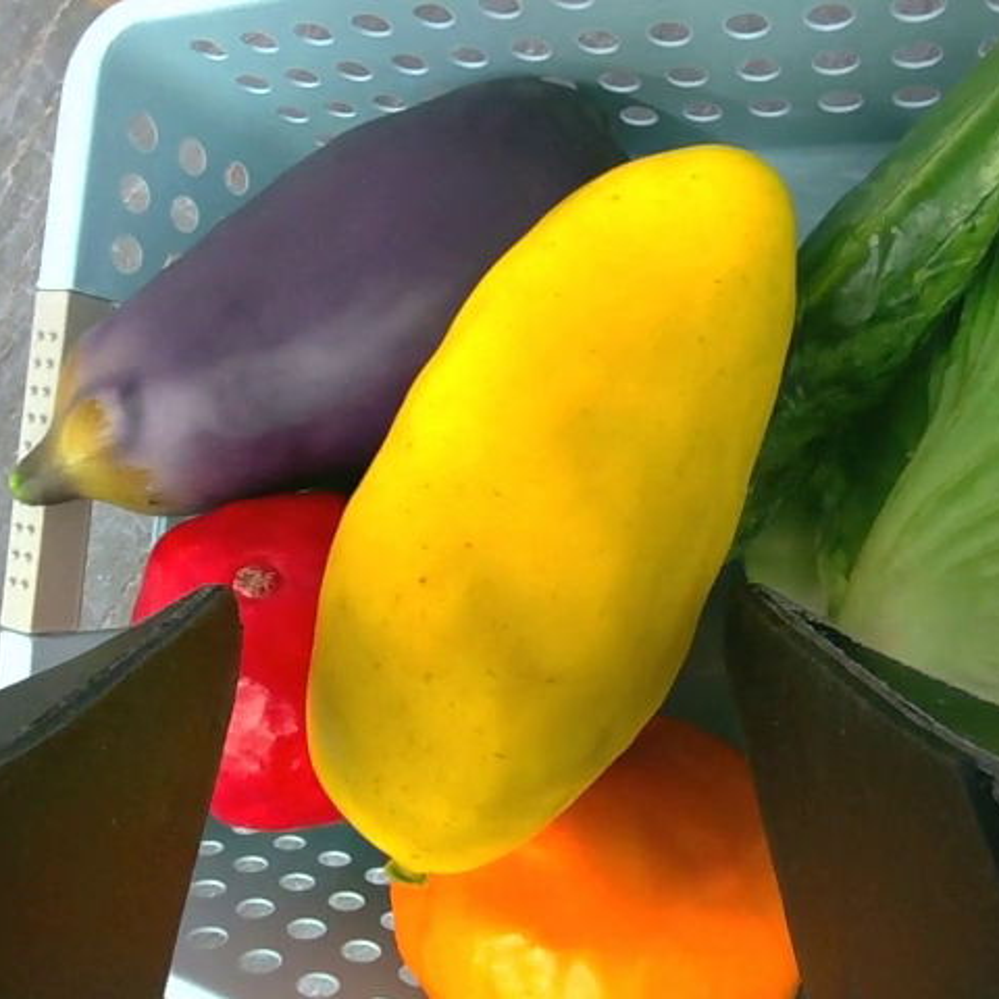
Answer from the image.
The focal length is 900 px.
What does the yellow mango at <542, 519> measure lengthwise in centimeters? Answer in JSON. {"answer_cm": 11.5}
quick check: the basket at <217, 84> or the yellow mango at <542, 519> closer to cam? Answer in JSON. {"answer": "yellow mango"}
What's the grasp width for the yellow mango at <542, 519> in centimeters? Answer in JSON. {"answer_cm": 5.1}
